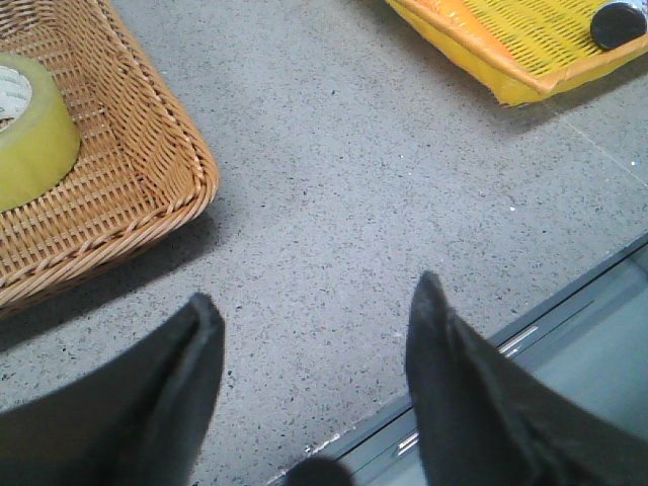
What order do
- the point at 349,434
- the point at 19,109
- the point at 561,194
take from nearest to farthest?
1. the point at 349,434
2. the point at 19,109
3. the point at 561,194

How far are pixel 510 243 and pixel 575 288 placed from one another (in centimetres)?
5.0

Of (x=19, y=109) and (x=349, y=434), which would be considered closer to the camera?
(x=349, y=434)

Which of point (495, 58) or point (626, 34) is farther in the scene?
point (626, 34)

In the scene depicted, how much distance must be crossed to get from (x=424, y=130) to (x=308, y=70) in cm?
12.5

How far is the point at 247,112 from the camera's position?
0.424m

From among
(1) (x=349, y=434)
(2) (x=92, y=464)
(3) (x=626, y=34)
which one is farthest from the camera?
(3) (x=626, y=34)

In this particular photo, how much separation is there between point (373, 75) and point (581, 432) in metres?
0.421

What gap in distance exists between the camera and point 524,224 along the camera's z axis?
363 millimetres

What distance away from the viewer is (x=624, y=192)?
0.383 meters

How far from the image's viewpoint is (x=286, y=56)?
1.545ft

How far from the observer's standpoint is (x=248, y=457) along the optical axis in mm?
268

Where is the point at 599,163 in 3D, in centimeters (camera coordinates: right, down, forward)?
(22.0, -4.6, 40.1)

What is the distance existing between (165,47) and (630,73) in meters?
0.438

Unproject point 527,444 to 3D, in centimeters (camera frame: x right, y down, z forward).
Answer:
(2.8, 3.1, 6.9)

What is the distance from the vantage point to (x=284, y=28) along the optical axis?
19.55 inches

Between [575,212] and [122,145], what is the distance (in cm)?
34.2

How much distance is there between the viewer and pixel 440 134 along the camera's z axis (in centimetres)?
41.5

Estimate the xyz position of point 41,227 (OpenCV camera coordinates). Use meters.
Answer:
(-0.188, 0.004, 0.332)

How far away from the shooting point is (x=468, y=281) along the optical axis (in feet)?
1.097

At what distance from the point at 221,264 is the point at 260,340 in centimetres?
6.1

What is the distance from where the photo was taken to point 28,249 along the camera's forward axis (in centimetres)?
32.3

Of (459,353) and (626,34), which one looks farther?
(626,34)
